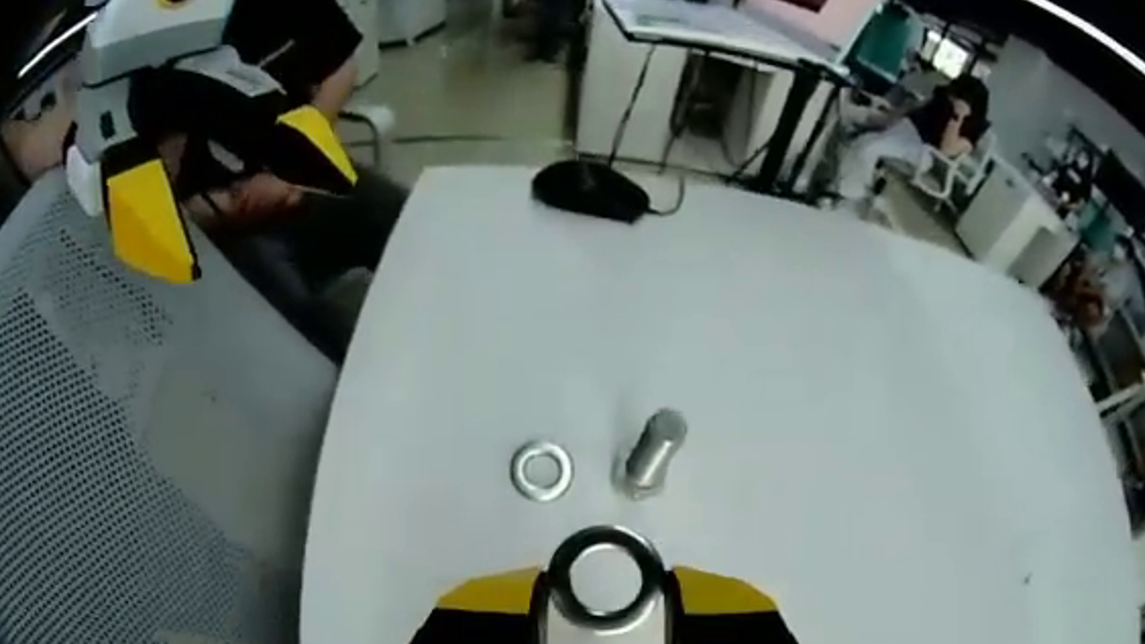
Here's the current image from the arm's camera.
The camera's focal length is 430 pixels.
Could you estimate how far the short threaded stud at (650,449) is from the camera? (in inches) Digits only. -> 8.0
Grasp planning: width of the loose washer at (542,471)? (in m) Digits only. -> 0.037
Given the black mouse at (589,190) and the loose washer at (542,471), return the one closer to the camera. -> loose washer
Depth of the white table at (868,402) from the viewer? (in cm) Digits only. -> 30.8
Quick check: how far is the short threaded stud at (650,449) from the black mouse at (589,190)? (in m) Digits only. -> 0.264
